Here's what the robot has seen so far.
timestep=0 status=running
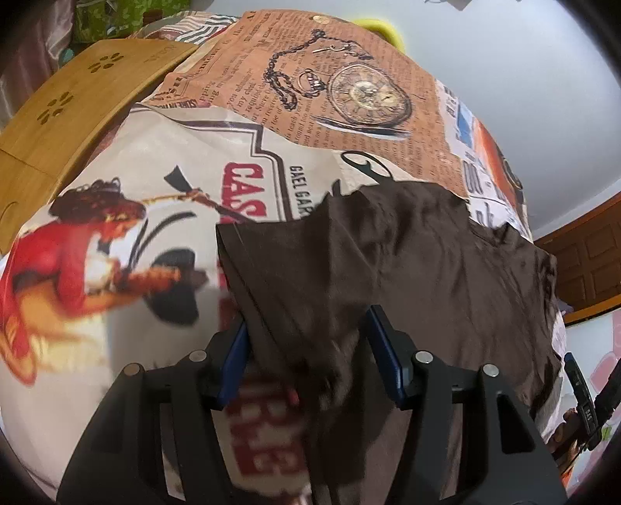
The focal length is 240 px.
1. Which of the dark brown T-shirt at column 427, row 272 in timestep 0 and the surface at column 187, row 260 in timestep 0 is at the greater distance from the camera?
the dark brown T-shirt at column 427, row 272 in timestep 0
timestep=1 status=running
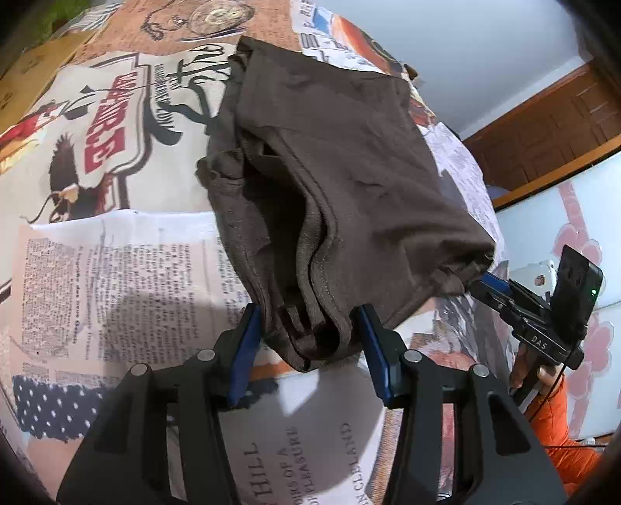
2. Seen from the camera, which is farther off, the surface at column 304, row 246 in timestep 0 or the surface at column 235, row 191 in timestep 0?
the surface at column 235, row 191 in timestep 0
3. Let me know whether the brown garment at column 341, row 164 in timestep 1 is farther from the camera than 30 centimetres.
no
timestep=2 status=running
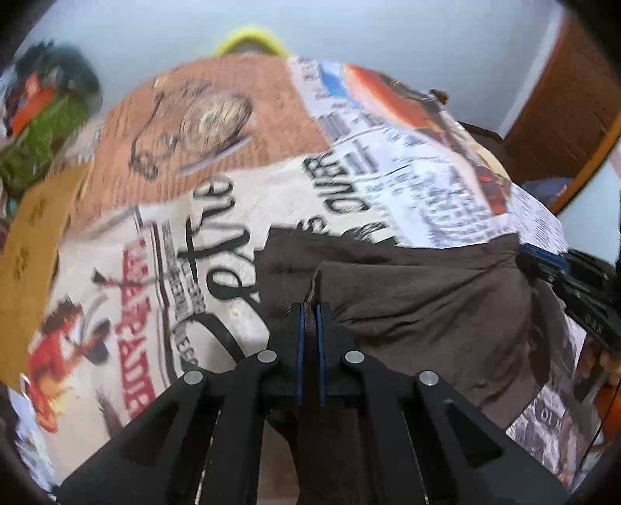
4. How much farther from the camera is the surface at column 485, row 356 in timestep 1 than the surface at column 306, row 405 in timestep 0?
10.9 centimetres
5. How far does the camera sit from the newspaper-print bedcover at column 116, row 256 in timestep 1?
10.1 centimetres
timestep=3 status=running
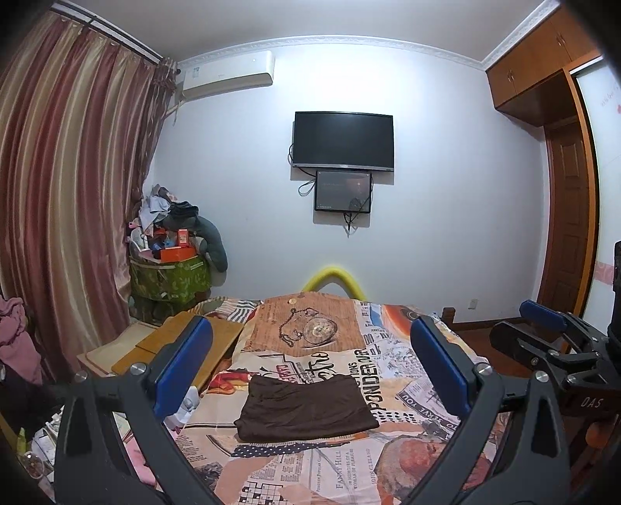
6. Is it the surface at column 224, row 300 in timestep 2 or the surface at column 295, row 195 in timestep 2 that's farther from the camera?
the surface at column 295, row 195 in timestep 2
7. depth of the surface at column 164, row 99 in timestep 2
30.9 centimetres
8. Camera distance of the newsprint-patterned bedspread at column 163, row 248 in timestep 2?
22.7 centimetres
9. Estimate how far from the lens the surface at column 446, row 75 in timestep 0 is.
81.9 centimetres
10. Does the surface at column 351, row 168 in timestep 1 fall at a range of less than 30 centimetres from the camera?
yes
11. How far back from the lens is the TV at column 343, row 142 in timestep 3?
154.8 centimetres
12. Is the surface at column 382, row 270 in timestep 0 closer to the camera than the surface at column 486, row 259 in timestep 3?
yes
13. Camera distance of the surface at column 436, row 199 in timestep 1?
16.8 centimetres
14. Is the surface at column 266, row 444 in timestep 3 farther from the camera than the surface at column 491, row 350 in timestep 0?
yes
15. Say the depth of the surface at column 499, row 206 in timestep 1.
104.4 centimetres
